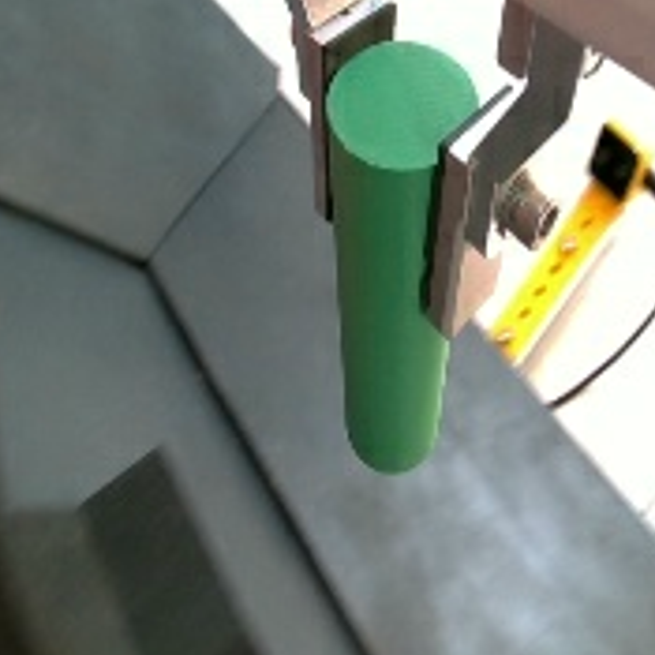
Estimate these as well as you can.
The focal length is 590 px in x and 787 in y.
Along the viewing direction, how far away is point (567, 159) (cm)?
Point (567, 159) sits about 55.2cm away.
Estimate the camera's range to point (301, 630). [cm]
The depth is 32.0cm.
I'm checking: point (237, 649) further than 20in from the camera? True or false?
False.
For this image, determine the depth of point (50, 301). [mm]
Looks like 367mm.
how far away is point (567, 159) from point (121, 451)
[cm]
I get 44.6cm.
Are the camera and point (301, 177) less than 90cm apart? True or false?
True.
